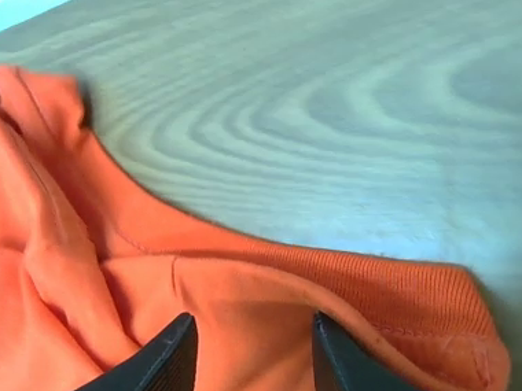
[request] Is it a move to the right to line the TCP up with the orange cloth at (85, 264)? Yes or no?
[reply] No
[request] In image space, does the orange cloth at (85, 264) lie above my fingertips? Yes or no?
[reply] Yes
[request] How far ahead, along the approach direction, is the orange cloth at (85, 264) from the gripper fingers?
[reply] 4.6 centimetres
